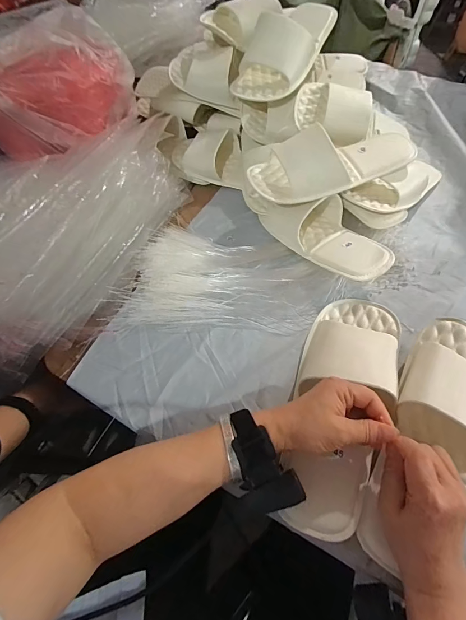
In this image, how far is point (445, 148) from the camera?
603mm

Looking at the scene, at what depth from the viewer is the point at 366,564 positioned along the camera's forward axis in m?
0.322

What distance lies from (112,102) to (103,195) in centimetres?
28.6

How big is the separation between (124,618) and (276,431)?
0.265 metres

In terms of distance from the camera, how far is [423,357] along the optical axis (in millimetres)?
368

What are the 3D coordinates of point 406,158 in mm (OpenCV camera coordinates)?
(261, -229, 484)

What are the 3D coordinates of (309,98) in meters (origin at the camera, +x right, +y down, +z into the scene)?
(0.128, -0.354, 0.542)

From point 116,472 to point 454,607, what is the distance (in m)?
0.291

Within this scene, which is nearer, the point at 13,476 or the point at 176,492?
the point at 176,492

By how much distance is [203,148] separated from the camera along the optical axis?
58.3cm

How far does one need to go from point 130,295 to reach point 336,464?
1.143 feet

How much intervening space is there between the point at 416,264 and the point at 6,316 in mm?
569

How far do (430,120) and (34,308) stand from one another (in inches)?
30.81

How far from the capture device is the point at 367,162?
0.483m

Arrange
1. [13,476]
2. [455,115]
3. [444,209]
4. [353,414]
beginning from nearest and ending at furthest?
1. [353,414]
2. [13,476]
3. [444,209]
4. [455,115]

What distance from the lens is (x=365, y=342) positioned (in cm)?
38.2

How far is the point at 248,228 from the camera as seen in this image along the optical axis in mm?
542

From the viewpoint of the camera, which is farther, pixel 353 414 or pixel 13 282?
pixel 13 282

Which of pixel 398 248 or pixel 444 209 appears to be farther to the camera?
pixel 444 209

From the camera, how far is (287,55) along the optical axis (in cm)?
54.7

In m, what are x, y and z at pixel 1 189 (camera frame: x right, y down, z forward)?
(-0.349, -0.183, 0.512)

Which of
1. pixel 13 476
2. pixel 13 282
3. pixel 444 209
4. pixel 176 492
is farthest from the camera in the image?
pixel 444 209

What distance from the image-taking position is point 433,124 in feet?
2.072
